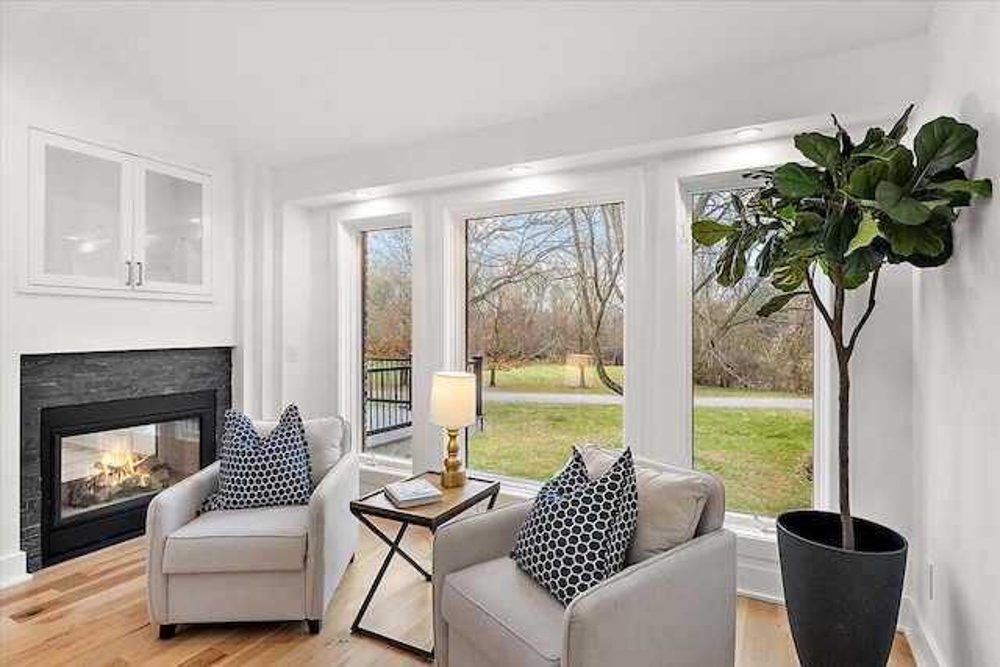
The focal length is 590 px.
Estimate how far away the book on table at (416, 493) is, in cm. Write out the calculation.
Edges: (386, 498), (439, 489)
Real size ≈ 22.3 cm
Size in the image = sqrt((439 - 386)^2 + (498 - 489)^2) = 54 px
Distance = focal length * real size / size in the image = 590 * 22.3 / 54 = 243.6 cm
